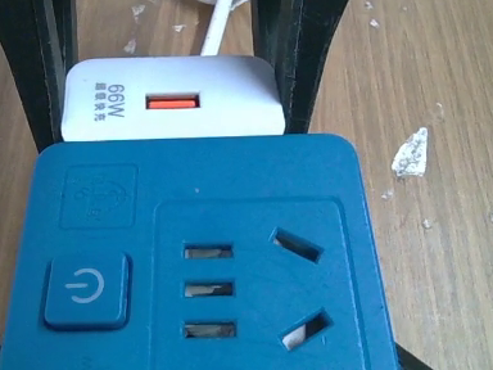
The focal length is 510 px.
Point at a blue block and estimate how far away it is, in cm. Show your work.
Pixel: (198, 344)
Edges: (8, 315), (387, 315)
Span in the image = 387 − 8 = 379 px
Physical span ≈ 5.7 cm
Distance = focal length × physical span ÷ span in the image = 510 × 5.7 ÷ 379 = 7.7 cm
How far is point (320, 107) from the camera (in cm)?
22.2
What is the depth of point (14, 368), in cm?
7.3
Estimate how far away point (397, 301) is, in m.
0.18
